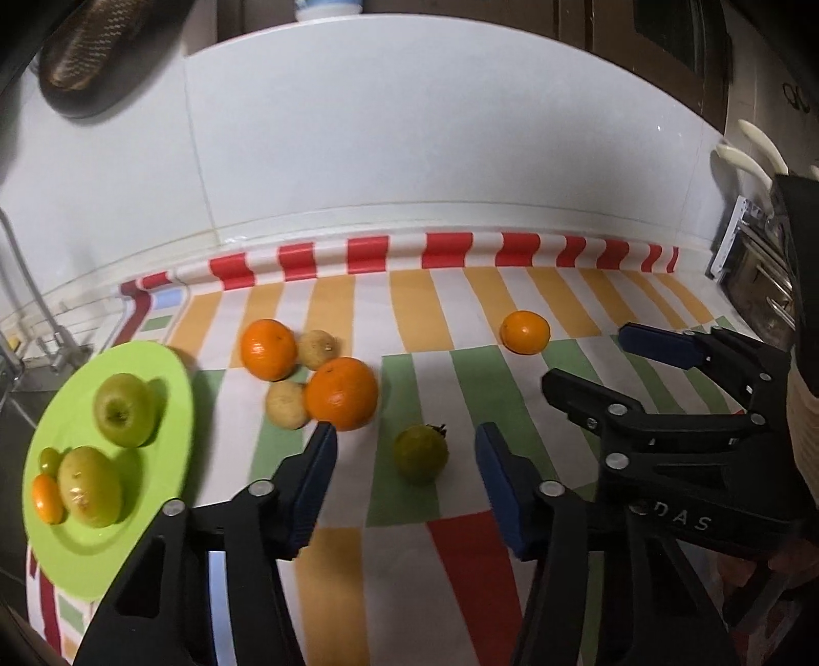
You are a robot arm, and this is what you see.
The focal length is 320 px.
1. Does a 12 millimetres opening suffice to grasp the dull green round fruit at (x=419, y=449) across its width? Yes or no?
No
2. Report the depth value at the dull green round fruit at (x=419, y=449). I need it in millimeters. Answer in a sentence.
The photo places the dull green round fruit at (x=419, y=449) at a depth of 146 millimetres.
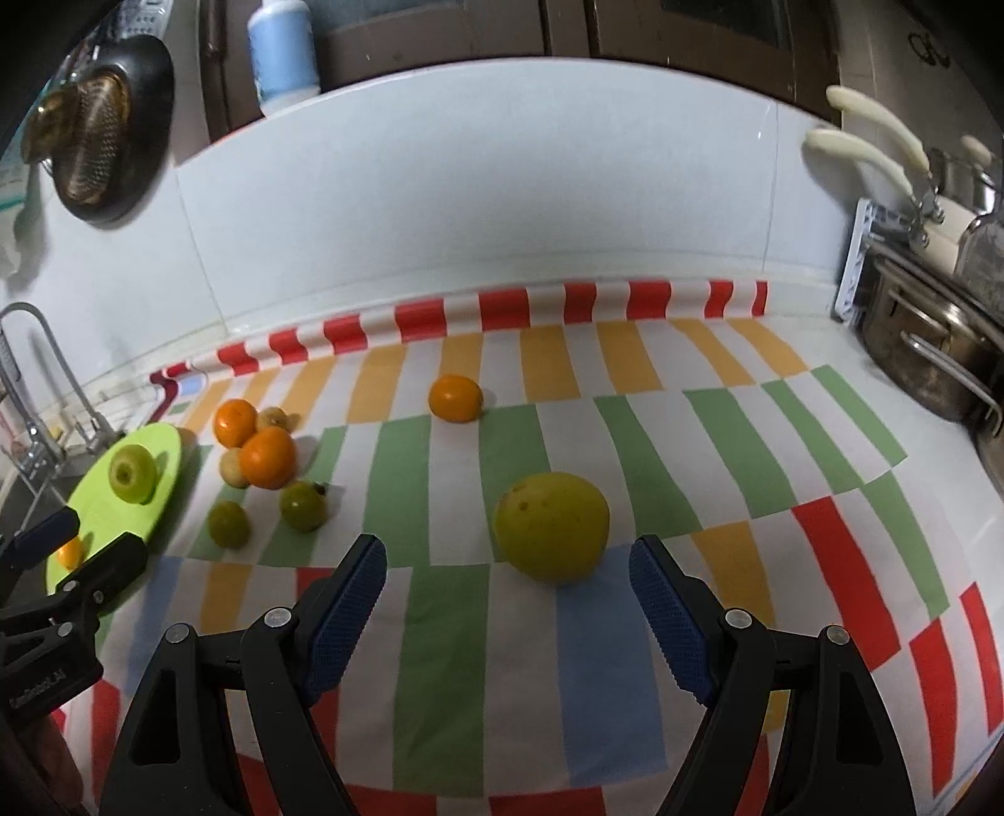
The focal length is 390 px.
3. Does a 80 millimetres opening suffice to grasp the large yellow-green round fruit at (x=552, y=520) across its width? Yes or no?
Yes
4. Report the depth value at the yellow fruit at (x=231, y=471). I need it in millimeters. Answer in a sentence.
The photo places the yellow fruit at (x=231, y=471) at a depth of 217 millimetres.
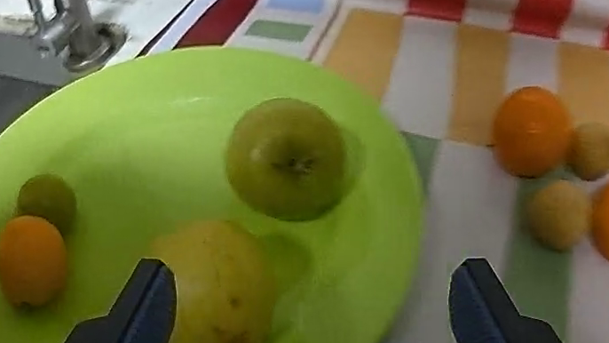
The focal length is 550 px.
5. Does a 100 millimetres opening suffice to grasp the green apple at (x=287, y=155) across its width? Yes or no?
Yes
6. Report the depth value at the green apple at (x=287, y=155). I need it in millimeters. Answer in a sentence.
The photo places the green apple at (x=287, y=155) at a depth of 210 millimetres.
